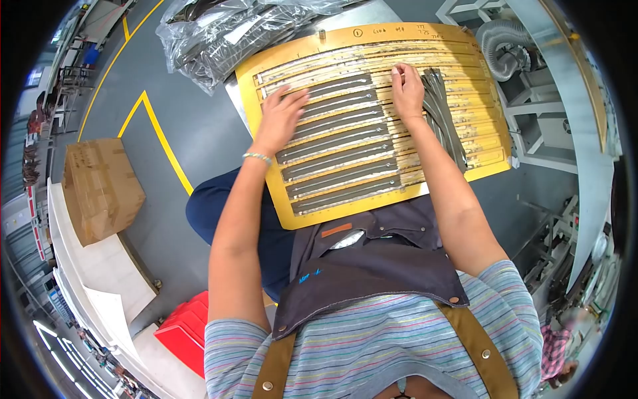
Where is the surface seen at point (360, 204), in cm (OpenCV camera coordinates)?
(10.2, -0.6, 46.1)

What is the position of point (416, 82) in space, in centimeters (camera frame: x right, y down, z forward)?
(20.6, -25.5, 32.3)

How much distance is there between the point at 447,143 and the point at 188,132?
1.258 meters

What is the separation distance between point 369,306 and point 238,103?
496 mm

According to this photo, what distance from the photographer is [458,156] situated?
40.1 cm

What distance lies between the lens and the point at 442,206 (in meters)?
0.315

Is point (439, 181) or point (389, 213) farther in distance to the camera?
point (389, 213)

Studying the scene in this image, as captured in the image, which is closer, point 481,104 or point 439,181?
point 439,181

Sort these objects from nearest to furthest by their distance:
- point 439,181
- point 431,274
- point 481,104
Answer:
point 431,274, point 439,181, point 481,104

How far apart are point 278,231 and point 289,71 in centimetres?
38.2

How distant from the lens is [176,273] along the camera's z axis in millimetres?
1282

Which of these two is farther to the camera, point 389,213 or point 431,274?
point 389,213

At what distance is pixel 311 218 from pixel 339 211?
0.069 meters

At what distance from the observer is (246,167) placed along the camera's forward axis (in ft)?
1.231

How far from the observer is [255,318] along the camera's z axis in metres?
0.245

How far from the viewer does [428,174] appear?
34.8 cm

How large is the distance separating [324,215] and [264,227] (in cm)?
14.7

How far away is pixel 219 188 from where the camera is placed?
42.7cm

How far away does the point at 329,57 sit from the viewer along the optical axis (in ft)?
1.252

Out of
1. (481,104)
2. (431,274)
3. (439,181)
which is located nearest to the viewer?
(431,274)

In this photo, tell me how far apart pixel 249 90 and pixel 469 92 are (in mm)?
569

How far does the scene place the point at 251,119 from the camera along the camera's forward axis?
429 millimetres

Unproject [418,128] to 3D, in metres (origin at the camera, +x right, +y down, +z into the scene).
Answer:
(0.205, -0.159, 0.351)
